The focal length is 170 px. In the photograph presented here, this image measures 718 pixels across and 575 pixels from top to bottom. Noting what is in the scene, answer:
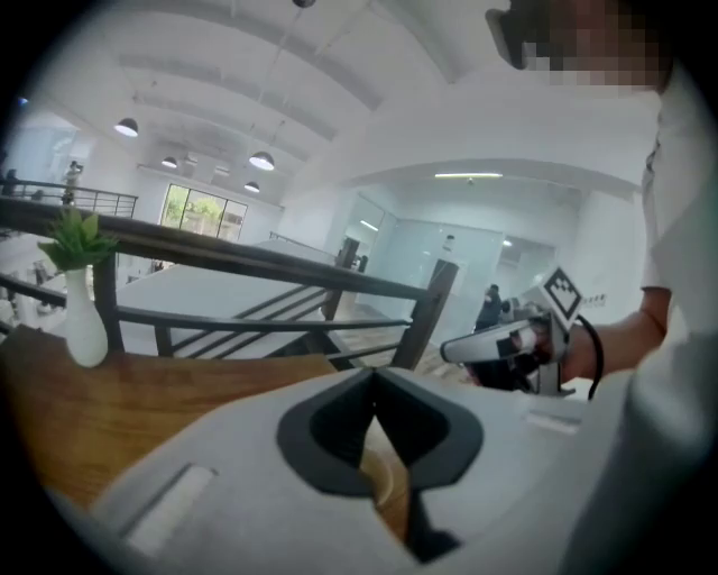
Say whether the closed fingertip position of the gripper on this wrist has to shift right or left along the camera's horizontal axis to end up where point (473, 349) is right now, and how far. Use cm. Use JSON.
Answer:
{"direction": "right", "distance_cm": 10.6}

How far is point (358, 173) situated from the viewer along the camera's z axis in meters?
2.170

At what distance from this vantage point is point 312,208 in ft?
12.505

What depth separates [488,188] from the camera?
101.94 inches

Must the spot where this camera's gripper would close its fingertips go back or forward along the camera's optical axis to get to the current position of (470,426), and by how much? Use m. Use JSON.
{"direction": "back", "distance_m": 0.068}

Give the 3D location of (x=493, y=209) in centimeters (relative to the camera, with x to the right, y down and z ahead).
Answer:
(228.7, -133.6, 254.4)

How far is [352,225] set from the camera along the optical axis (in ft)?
12.018

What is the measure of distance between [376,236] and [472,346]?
4.044 meters

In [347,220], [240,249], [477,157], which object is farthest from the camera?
[347,220]

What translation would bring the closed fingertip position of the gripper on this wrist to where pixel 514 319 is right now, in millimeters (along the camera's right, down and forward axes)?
(181, -5, 66)

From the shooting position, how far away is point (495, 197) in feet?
8.217

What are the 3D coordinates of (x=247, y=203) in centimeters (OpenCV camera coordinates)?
(-434.7, -283.1, 501.2)

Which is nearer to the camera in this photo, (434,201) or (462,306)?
(462,306)

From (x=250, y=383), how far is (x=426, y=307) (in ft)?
3.786

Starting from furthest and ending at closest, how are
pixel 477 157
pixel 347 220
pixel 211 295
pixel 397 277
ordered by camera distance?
pixel 397 277 → pixel 347 220 → pixel 211 295 → pixel 477 157

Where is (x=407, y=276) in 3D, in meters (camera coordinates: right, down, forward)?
(0.896, -0.124, 3.750)

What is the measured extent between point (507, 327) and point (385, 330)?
306.3cm

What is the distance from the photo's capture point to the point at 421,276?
352.6 cm

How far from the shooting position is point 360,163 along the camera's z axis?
7.162 ft

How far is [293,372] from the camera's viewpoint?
1.364 ft

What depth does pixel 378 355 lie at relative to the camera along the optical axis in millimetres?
2150

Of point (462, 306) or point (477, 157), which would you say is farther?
point (462, 306)

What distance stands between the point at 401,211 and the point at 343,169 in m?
1.982

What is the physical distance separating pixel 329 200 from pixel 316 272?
10.775 feet

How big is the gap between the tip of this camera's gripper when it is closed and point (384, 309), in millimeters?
4023

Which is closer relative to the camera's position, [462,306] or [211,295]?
[211,295]

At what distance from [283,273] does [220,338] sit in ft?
6.272
